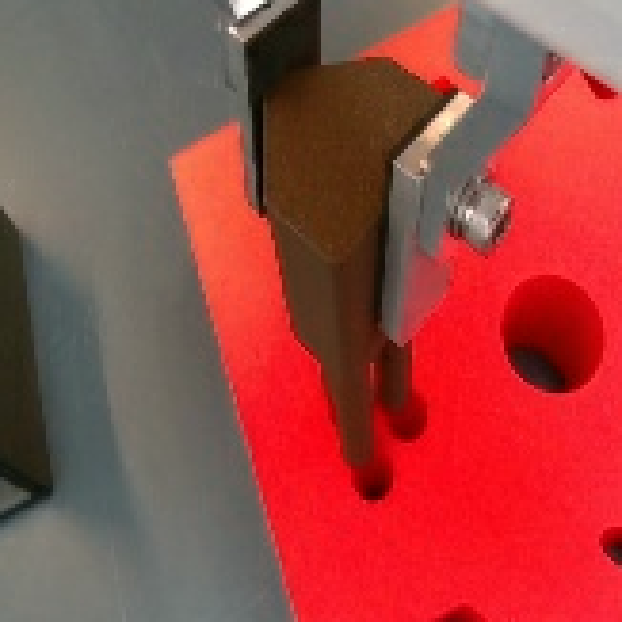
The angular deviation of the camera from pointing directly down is 29°.
